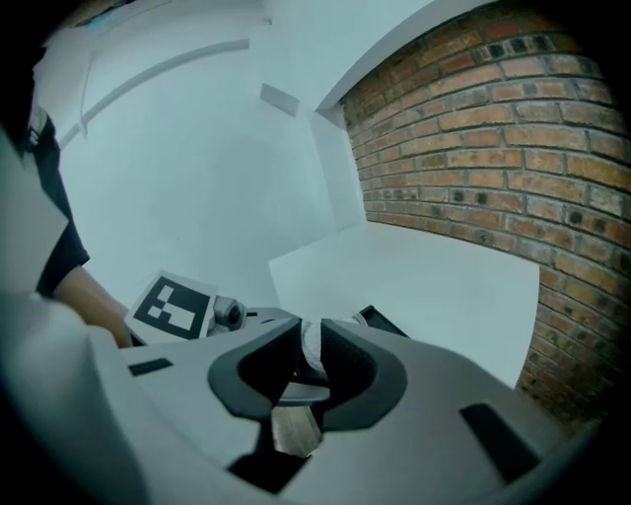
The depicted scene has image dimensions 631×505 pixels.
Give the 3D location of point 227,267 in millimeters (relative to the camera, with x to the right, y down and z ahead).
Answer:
(-491, 99, 764)

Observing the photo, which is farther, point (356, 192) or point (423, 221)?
point (356, 192)

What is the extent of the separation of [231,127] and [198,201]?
422 millimetres

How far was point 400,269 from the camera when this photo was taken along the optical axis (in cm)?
37.9

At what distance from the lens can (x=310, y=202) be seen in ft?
2.77

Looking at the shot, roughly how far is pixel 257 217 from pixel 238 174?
0.820 ft

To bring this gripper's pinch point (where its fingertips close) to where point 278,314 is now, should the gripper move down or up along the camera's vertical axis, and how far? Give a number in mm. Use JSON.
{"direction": "down", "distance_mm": 28}

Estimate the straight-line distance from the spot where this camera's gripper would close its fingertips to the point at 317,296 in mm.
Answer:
291

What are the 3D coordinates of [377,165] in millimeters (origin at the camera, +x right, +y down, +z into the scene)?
(290, -395, 610)

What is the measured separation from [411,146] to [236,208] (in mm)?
829

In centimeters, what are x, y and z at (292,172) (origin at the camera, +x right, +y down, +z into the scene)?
(-12.4, -43.2, 76.5)

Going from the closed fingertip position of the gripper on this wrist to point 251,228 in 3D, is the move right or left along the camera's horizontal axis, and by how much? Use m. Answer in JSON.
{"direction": "left", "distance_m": 0.331}

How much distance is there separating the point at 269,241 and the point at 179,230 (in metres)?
0.50

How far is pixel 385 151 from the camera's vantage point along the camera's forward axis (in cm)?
53.2

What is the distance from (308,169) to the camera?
0.79 metres

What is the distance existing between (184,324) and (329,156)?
826 mm

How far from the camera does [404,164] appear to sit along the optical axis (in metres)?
0.48

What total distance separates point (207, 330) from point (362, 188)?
86.2 centimetres

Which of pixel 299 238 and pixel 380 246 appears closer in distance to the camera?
pixel 380 246

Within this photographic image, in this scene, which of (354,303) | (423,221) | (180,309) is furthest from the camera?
(423,221)

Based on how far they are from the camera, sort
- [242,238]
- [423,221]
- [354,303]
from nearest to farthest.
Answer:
1. [354,303]
2. [423,221]
3. [242,238]

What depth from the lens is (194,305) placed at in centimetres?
10.6

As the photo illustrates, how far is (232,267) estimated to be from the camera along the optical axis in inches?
30.47

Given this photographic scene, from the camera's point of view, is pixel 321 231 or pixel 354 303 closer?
pixel 354 303

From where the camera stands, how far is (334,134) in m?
0.66

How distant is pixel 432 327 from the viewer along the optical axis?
0.680 feet

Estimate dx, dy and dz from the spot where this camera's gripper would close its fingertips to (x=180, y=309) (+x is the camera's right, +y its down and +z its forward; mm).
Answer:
(-105, -3, -11)
